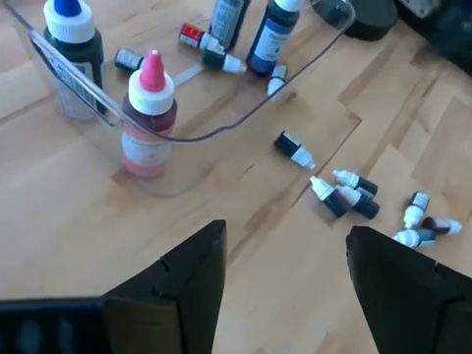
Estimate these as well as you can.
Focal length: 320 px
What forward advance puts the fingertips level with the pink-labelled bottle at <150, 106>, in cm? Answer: Approx. 10.3 centimetres.
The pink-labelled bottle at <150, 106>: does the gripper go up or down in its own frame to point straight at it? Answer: It's up.
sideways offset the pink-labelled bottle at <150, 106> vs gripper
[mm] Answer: Probably 79 millimetres to the left.
